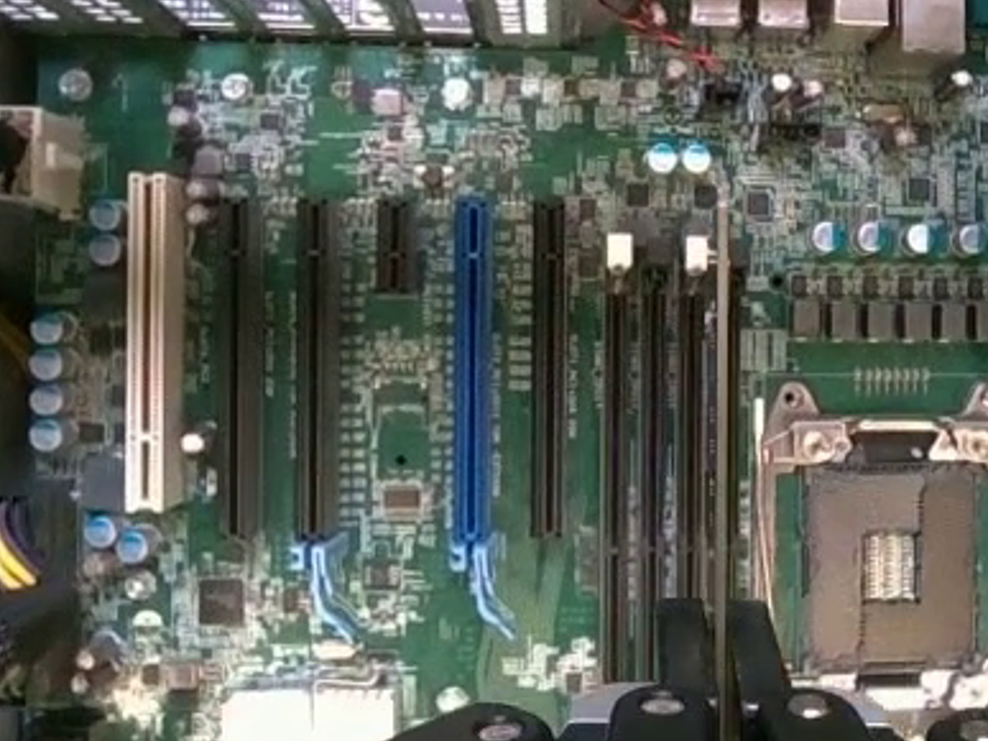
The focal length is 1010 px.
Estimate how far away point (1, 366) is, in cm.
25.7
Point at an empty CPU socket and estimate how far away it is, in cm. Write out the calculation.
Position in the image: (894, 571)
Edges: (890, 471), (890, 670)
Span in pixels = 670 - 471 = 199 px
Physical span: about 5.6 cm
Depth = focal length * physical span / span in pixels = 1010 * 5.6 / 199 = 28.4 cm
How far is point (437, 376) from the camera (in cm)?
27.3
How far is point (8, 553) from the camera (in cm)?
23.0
